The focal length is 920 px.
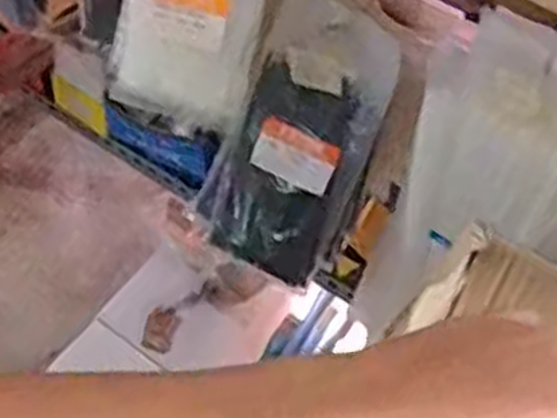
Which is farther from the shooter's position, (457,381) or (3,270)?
(3,270)

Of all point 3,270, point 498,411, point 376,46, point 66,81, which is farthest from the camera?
point 3,270

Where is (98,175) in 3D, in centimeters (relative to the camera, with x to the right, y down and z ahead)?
(-33.7, -6.3, 171.8)

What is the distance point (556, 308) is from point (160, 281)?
110.8cm

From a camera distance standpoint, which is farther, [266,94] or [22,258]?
[22,258]

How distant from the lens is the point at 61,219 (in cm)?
170.3

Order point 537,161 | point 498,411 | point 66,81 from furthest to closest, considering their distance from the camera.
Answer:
point 66,81
point 537,161
point 498,411

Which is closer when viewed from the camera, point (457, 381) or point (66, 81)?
point (457, 381)

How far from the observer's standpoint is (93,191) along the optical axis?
5.629 ft

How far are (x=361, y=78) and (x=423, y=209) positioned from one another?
0.334 feet

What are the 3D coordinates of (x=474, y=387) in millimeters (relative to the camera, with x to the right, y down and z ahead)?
(69, 62, 328)

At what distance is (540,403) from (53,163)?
5.088ft

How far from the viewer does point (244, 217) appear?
707mm

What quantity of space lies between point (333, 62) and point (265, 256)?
6.21 inches

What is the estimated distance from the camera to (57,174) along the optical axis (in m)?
1.735

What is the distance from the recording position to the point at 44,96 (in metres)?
1.199

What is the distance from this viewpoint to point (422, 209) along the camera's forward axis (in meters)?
0.650

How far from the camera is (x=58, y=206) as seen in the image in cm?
171.0

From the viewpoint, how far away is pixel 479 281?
1.631ft

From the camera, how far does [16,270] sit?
5.518 ft

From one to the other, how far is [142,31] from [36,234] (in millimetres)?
1118

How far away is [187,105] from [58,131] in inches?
47.17

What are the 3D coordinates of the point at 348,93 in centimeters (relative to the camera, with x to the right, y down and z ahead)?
(5.0, -8.3, 65.9)
